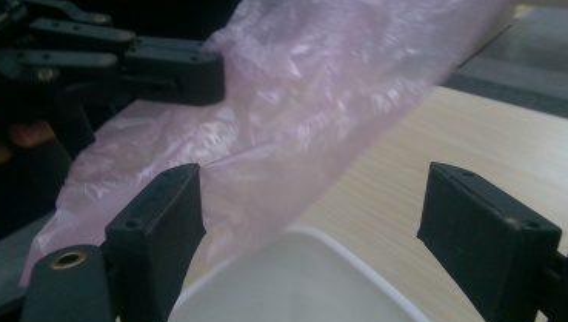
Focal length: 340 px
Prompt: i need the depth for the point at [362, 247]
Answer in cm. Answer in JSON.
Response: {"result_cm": 35.9}

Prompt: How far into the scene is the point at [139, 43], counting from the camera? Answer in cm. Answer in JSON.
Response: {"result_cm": 15.7}

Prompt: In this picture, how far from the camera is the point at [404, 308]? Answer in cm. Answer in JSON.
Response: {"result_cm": 15.6}

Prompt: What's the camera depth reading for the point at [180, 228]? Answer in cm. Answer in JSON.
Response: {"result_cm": 8.2}

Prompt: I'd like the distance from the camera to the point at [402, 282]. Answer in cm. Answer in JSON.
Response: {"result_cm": 32.2}

